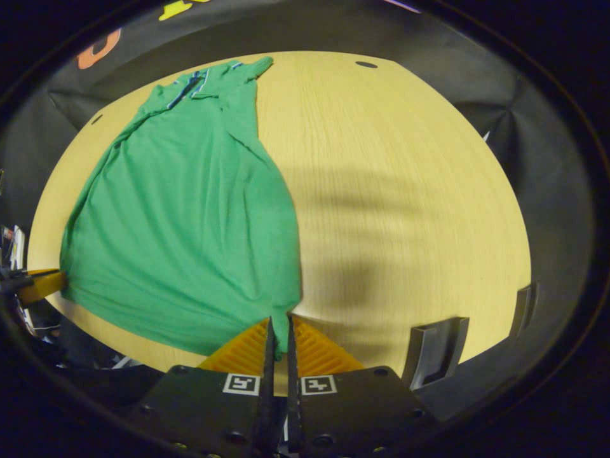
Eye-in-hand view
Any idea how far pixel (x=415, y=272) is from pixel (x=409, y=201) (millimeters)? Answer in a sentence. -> The distance separating pixel (x=415, y=272) and pixel (x=409, y=201) is roughly 71 millimeters.
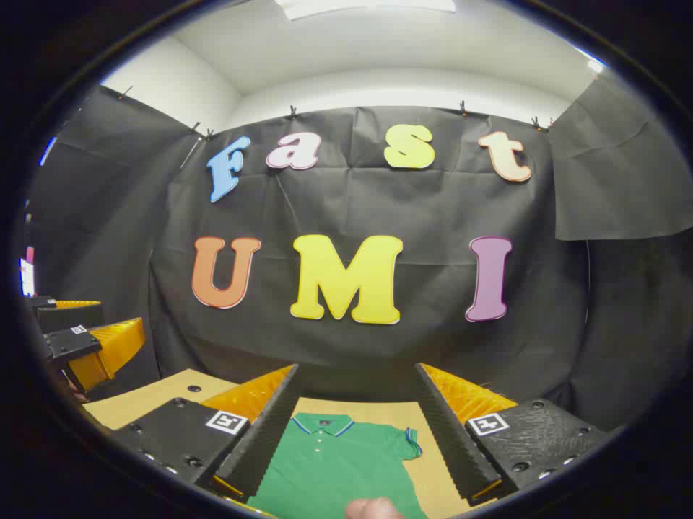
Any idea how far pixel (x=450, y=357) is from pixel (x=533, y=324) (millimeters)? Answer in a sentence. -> The distance separating pixel (x=450, y=357) and pixel (x=533, y=324) is roughly 362 millimeters.
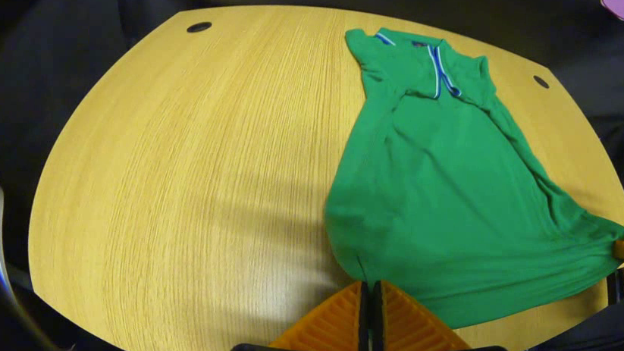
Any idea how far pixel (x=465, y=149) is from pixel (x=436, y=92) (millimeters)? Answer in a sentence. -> The distance separating pixel (x=465, y=149) and pixel (x=436, y=92) is roughly 87 millimeters.
